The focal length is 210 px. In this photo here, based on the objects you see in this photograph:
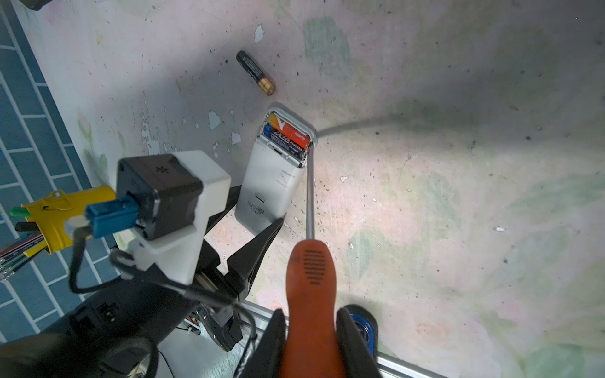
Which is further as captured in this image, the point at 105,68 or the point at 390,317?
the point at 105,68

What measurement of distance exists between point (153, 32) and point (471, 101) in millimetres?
325

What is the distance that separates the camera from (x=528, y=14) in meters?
0.111

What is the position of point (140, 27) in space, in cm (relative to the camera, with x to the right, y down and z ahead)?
(-19.8, -19.0, 25.3)

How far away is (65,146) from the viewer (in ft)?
1.669

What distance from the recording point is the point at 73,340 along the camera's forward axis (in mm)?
122

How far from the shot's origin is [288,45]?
175 mm

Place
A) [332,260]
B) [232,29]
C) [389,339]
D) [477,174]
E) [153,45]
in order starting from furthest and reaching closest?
[153,45]
[389,339]
[232,29]
[477,174]
[332,260]

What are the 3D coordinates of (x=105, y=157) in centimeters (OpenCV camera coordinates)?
(-39.5, -7.5, 41.6)

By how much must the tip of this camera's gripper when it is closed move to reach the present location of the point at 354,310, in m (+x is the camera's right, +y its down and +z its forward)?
(0.050, 0.060, 0.131)

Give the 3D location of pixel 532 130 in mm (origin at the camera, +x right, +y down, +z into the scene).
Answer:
(130, -37, 123)

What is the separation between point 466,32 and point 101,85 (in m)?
0.476

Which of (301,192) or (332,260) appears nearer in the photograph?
(332,260)

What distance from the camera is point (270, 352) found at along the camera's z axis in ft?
0.224

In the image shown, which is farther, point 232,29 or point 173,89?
point 173,89

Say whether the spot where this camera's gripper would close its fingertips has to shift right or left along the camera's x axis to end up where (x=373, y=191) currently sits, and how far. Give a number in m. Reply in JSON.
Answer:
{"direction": "right", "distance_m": 0.057}

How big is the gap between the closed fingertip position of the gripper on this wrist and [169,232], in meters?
0.084

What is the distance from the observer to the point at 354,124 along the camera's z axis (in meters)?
0.170

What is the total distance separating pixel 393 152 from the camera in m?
0.163

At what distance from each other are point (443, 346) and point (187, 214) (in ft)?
0.774

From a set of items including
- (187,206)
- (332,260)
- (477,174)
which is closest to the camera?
(332,260)

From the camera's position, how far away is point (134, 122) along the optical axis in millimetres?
325

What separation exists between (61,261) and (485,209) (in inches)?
32.08

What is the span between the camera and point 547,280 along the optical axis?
142 millimetres

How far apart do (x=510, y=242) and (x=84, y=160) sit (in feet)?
2.374

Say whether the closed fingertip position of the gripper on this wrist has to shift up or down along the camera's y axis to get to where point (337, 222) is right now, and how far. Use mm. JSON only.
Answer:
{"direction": "up", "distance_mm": 28}

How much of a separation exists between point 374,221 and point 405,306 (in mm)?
83
